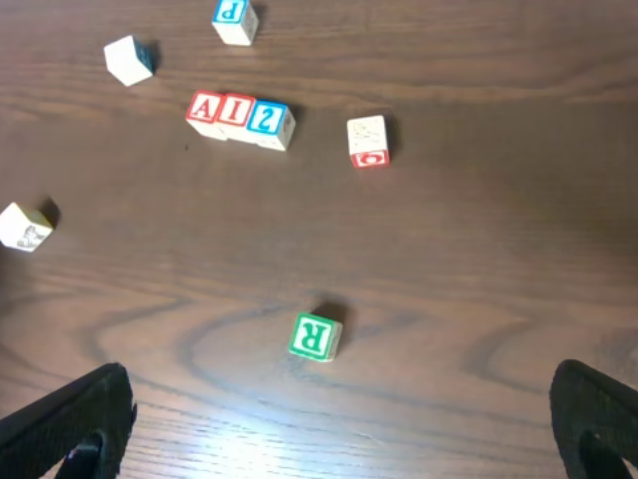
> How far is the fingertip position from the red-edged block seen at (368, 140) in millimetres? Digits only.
273
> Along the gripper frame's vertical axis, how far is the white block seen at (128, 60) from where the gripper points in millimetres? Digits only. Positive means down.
-55
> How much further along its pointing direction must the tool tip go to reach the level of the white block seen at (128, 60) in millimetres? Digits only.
372
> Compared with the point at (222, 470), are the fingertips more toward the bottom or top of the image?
top
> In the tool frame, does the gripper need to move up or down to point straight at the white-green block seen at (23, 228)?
down
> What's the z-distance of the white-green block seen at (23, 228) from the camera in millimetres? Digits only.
388
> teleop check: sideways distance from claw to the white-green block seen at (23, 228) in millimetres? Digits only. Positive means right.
-285
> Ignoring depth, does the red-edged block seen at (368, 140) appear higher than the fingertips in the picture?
yes
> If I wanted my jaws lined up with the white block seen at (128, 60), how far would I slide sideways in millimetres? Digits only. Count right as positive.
-201
